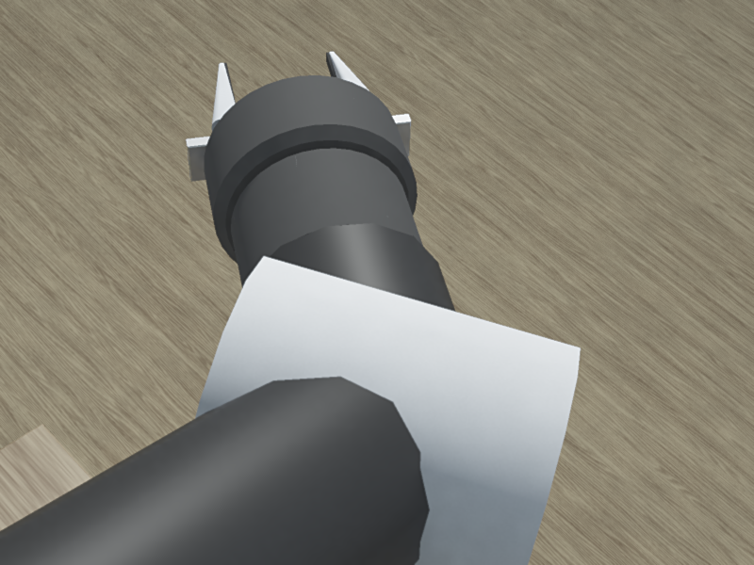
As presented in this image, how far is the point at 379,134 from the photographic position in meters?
0.538

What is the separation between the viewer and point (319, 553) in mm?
368

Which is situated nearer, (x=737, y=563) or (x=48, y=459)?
(x=48, y=459)

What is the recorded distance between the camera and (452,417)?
0.419 metres

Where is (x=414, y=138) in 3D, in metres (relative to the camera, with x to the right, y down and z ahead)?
(0.063, -0.242, 2.325)

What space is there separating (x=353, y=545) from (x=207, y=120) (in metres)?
1.957

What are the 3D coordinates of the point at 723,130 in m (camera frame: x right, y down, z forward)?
(0.614, -0.270, 2.447)

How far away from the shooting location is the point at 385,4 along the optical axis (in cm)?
255.7

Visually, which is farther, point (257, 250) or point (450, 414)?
point (257, 250)

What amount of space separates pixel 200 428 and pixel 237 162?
168 millimetres

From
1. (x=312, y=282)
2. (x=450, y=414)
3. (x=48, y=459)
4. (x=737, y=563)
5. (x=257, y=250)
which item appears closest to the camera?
(x=450, y=414)

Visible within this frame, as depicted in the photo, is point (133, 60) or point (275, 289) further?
point (133, 60)

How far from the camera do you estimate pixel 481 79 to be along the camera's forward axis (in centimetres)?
245.1

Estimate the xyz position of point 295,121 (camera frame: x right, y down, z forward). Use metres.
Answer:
(-0.031, -0.062, 0.529)

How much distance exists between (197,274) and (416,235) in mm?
1575

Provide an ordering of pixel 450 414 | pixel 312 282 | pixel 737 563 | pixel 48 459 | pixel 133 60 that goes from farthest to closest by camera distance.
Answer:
pixel 133 60 > pixel 737 563 > pixel 48 459 > pixel 312 282 > pixel 450 414

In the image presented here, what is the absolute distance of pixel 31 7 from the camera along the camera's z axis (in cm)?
241.8

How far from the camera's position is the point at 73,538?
1.073 feet

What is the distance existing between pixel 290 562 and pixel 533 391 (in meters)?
0.106

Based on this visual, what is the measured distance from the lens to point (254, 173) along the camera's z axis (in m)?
0.532

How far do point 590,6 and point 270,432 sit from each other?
2363mm

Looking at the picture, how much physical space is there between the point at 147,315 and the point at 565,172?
0.760 metres

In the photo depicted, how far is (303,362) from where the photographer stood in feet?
1.389
